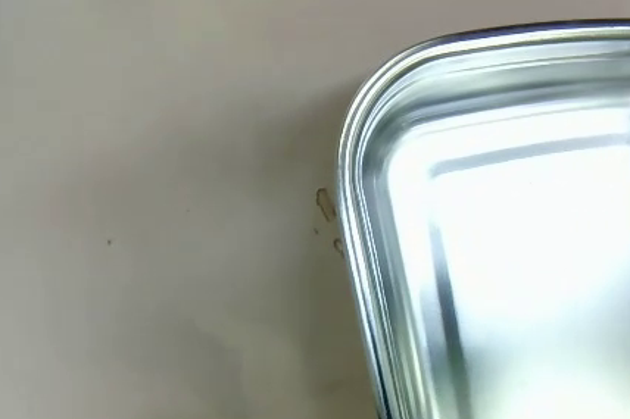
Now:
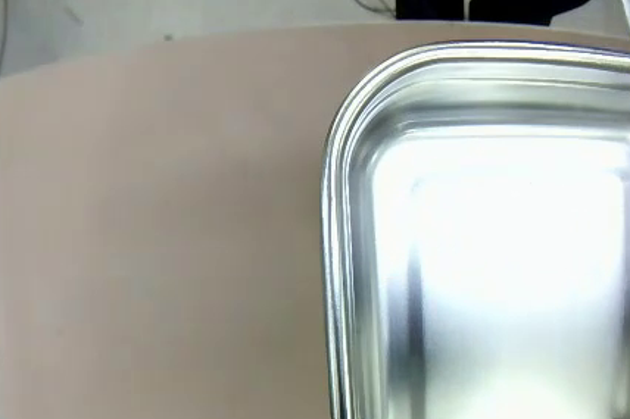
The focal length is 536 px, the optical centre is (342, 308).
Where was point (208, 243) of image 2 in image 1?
[28, 283]
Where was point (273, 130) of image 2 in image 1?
[99, 13]
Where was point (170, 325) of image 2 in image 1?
out of view
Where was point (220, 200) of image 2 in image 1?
[27, 190]
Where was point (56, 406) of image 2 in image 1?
out of view
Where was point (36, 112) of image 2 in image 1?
out of view
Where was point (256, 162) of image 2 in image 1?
[78, 89]
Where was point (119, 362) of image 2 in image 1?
out of view
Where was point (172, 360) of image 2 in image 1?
out of view
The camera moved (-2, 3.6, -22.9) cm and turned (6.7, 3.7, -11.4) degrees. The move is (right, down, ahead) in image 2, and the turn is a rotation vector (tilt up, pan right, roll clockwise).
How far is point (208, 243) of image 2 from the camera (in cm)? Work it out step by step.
Same point in image 1: (28, 283)
Lens distortion: too large to triangulate
Depth ≈ 39.2 cm
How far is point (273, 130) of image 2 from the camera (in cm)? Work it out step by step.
Same point in image 1: (99, 13)
Lens distortion: too large to triangulate
Depth ≈ 38.4 cm
